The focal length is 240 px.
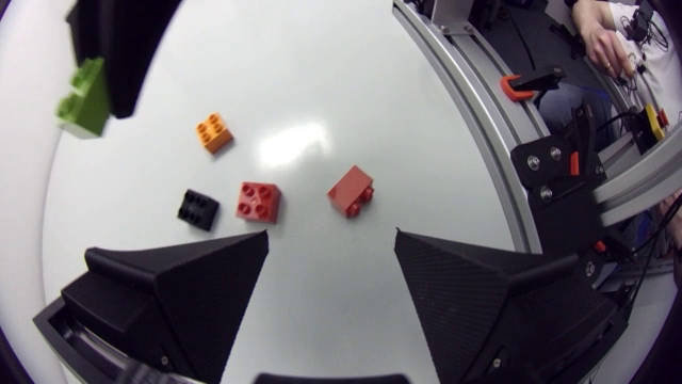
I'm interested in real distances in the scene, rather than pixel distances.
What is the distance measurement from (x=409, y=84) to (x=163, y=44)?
48.6cm

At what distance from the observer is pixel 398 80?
0.253 meters

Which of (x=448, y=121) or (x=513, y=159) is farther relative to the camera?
(x=448, y=121)

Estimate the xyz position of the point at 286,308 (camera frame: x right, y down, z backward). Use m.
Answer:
(-0.036, 0.112, -0.177)

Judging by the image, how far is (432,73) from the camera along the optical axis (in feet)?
0.835

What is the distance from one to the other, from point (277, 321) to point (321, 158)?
152mm

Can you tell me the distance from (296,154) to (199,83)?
0.195 m

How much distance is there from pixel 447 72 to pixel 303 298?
0.272 m

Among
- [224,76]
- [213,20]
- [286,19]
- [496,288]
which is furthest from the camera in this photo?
[213,20]

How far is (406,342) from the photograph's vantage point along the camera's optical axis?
0.156 meters

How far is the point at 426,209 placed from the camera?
0.646 feet

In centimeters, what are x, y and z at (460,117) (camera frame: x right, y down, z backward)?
(14.0, -6.0, -22.8)

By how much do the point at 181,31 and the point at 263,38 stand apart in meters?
0.242

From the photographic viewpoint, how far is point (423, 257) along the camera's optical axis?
8.6 cm

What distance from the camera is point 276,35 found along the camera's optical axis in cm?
30.9

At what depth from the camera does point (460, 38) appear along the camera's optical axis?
224 mm

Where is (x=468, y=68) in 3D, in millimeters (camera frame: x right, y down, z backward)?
(144, -109, -206)

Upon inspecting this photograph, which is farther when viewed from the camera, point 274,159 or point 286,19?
point 286,19

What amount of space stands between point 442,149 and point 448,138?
16mm

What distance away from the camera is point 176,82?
0.301 meters

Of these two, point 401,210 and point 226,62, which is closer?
point 401,210

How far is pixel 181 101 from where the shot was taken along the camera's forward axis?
28.1 cm

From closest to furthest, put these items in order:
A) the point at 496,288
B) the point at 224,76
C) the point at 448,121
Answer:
the point at 496,288, the point at 448,121, the point at 224,76
